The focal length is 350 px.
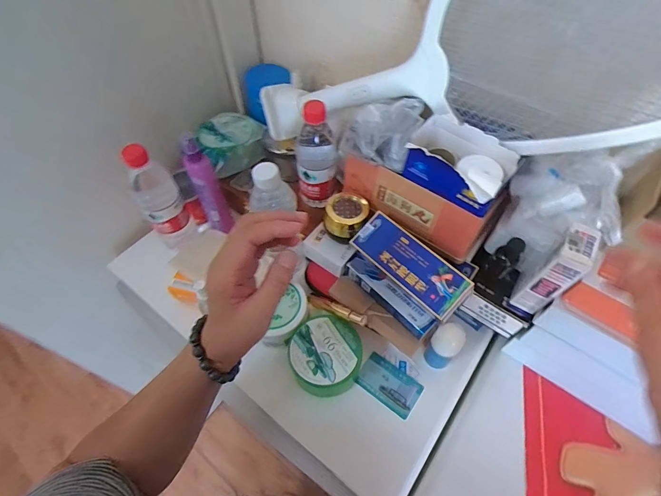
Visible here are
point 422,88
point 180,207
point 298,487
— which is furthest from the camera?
point 298,487

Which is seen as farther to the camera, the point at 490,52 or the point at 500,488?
the point at 500,488

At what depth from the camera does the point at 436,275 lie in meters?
0.432

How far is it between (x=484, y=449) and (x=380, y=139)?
417 mm

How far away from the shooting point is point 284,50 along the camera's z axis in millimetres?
616

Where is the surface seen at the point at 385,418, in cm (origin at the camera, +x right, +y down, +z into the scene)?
(7.3, 22.7, 47.2)

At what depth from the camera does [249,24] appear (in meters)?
0.597

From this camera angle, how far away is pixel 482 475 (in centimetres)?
44.4

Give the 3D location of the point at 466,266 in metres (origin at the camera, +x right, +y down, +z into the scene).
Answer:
(0.188, 0.026, 0.487)

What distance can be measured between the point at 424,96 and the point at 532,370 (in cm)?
40.7

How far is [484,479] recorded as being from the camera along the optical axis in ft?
1.449

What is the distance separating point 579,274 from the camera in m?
0.362

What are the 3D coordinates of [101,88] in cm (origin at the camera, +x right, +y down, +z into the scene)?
(-21.8, -15.2, 33.7)

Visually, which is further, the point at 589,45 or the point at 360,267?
the point at 360,267

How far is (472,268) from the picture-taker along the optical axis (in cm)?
48.8

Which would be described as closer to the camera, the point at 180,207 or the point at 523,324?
the point at 523,324

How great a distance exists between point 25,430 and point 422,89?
188.9 centimetres

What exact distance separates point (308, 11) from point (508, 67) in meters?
0.335

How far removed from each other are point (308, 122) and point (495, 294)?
0.346 m

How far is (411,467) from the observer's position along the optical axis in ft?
1.456

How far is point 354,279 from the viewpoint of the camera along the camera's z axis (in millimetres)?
506

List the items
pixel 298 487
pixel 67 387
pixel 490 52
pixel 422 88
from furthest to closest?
pixel 67 387, pixel 298 487, pixel 422 88, pixel 490 52

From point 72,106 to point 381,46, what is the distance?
39.4cm
